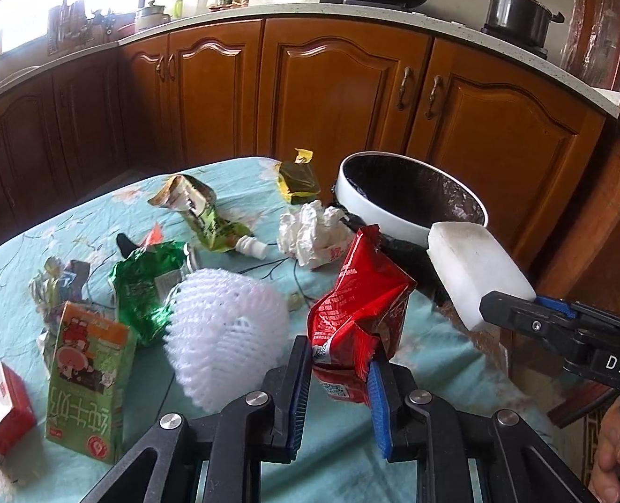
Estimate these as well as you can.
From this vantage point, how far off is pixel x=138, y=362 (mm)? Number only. 177
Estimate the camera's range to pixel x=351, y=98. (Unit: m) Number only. 0.662
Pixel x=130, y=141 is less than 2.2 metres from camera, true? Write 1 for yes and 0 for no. 1
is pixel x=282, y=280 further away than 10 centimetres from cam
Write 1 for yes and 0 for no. 1
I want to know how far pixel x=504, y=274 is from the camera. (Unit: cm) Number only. 15.8
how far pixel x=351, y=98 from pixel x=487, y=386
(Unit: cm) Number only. 69.5
